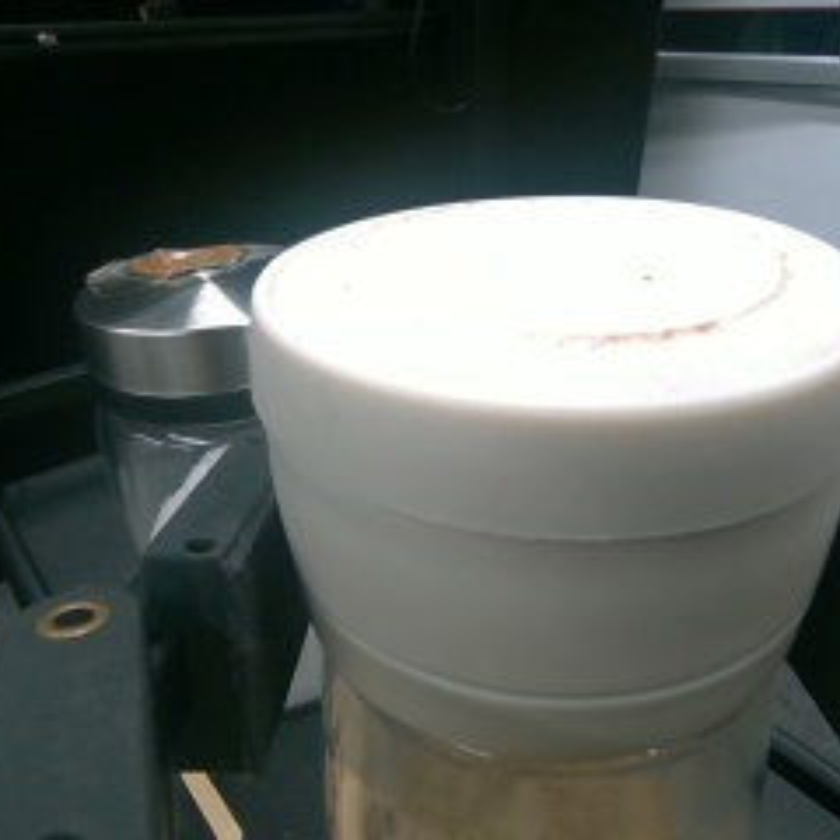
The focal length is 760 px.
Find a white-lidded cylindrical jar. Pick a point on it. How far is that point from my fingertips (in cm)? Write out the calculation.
Where the fingertips would meet: pixel (524, 463), depth ≈ 11.2 cm
White-lidded cylindrical jar: pixel (565, 376), depth ≈ 5.8 cm
Ahead = object depth - fingertip depth = 5.8 - 11.2 = -5.4 cm
Right of the fingertips ≈ -0.1 cm
Down from the fingertips ≈ -1.0 cm
Total distance = sqrt(ahead^2 + right^2 + down^2) = sqrt((-5.4)^2 + (-0.1)^2 + (-1.0)^2) = 5.5 cm
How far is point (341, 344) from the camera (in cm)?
6.2
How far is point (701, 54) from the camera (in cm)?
134.5
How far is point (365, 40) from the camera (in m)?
1.268
